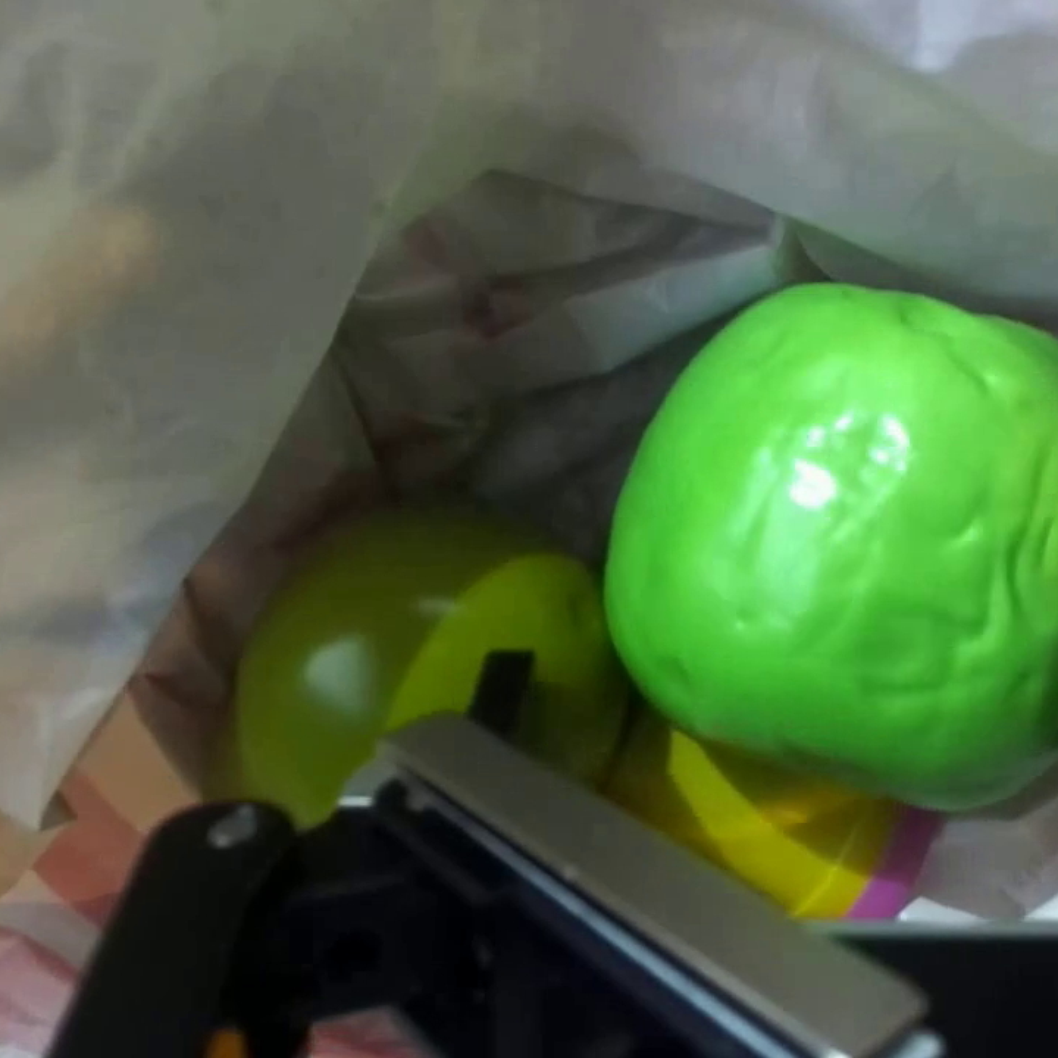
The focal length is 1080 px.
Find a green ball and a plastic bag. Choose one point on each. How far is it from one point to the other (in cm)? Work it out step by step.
Green ball: pixel (876, 560), depth ≈ 12.6 cm
Plastic bag: pixel (165, 274), depth ≈ 12.4 cm
Offset in the image plane ≈ 8.9 cm
Depth offset = 12.6 - 12.4 = 0.2 cm
Total distance = √(offset in the image plane² + depth offset²) = √(8.9² + 0.2²) = 8.9 cm
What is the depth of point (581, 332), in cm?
16.8
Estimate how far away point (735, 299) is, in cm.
15.6
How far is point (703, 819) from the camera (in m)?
0.179
